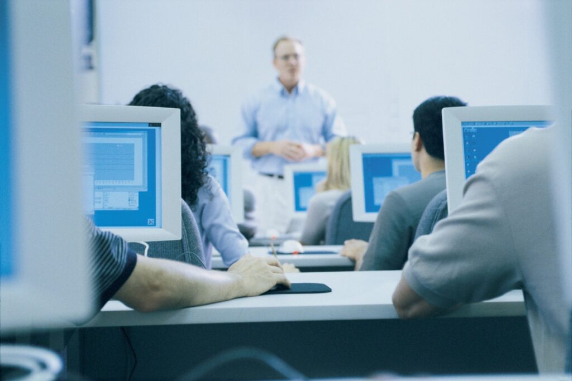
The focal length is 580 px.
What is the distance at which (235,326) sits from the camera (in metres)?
1.49

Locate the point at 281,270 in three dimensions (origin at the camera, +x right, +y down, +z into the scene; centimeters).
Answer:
(-1, 18, 131)

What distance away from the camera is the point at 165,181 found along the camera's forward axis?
4.65 ft

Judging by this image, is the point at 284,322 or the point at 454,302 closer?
the point at 454,302

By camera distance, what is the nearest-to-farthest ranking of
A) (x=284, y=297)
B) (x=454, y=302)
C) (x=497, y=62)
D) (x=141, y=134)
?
(x=454, y=302), (x=284, y=297), (x=141, y=134), (x=497, y=62)

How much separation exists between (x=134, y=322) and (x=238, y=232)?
92cm

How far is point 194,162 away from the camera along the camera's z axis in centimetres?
190

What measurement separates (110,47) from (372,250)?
4.87 metres

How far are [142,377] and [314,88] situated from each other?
413 centimetres

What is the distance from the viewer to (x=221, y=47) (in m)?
6.01

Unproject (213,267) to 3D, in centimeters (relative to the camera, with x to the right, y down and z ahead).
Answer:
(-30, 32, 238)

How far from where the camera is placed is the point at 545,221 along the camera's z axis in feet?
2.82

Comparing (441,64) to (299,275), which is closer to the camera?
(299,275)

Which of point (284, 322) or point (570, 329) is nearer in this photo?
point (570, 329)

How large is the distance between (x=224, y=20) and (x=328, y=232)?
3746 millimetres

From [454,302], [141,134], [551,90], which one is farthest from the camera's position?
[141,134]

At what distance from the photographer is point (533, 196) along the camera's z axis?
0.86 meters

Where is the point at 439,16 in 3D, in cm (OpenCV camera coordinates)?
(158, -180, 594)

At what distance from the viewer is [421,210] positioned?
1.95 metres

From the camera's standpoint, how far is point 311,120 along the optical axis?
5234 millimetres

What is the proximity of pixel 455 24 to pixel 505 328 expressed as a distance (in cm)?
498

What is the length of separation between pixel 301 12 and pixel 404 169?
3.74m

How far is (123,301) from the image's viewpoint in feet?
3.21
